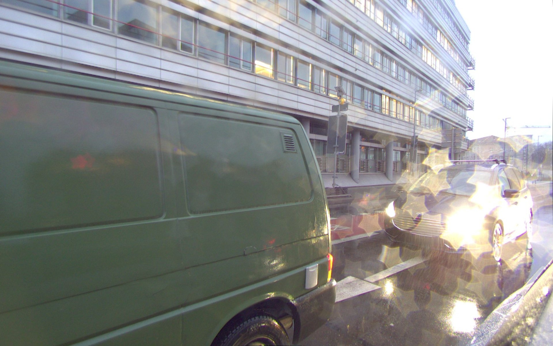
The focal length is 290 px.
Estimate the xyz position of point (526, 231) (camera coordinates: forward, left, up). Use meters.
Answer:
(6.60, -5.85, -1.36)

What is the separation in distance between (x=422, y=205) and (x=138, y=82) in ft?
16.8

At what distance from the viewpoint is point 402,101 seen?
1015 inches

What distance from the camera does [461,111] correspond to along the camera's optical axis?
134 feet

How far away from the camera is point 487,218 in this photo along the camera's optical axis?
185 inches

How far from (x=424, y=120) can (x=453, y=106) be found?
11.1 metres

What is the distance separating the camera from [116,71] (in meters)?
1.26

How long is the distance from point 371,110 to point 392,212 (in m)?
17.3

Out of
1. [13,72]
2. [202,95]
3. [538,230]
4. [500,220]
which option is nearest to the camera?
[13,72]

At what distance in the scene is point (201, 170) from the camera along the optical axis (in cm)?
154

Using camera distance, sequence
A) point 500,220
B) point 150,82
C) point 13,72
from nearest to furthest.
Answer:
point 13,72, point 150,82, point 500,220

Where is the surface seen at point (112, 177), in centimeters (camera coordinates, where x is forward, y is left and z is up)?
(125, 70, -3)

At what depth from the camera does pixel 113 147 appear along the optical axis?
3.78ft

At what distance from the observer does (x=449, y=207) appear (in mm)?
4862

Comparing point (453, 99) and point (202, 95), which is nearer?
point (202, 95)

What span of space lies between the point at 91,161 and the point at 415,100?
101 feet

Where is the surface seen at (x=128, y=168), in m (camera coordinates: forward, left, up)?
(1.18, 0.59, 0.00)

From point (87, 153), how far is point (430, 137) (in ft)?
113

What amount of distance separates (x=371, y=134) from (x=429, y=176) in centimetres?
1801

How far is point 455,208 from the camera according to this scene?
15.9 ft

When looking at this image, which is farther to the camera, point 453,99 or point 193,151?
point 453,99

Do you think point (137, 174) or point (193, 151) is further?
point (193, 151)

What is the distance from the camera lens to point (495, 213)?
475 centimetres
